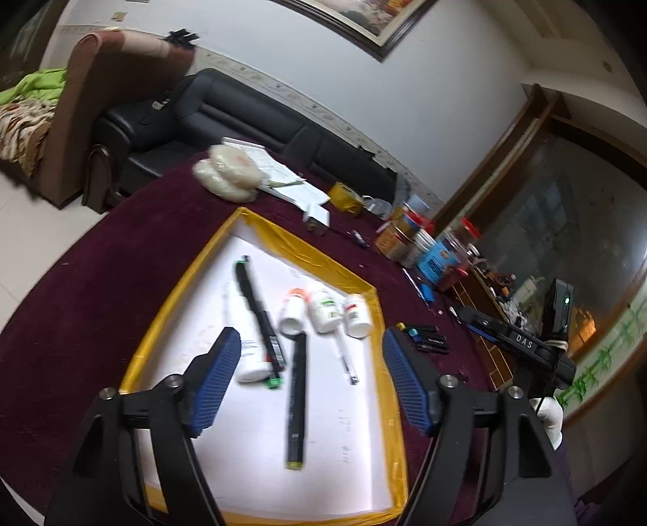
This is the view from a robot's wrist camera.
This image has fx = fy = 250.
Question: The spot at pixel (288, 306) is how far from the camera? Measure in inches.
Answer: 10.2 inches.

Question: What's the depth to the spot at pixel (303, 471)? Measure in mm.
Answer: 151 millimetres.

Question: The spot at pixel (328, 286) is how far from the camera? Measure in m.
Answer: 0.364 metres.

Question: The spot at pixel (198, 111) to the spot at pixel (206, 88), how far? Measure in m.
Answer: 0.160 metres.

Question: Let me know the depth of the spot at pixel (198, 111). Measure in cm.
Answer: 117.8 centimetres.

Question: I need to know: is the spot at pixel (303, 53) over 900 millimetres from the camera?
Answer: Yep.

